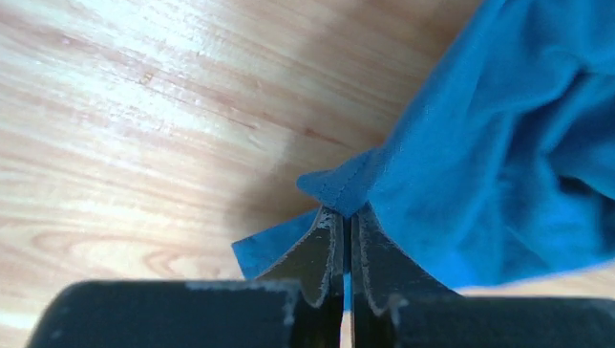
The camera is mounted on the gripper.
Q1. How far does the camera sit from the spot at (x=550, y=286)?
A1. 24.2 cm

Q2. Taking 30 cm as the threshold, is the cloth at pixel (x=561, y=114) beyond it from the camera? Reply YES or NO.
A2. NO

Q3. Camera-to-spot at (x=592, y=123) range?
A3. 17.4 cm

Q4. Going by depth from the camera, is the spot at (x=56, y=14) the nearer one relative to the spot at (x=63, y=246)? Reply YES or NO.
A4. YES

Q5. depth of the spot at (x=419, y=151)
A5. 16.5 cm

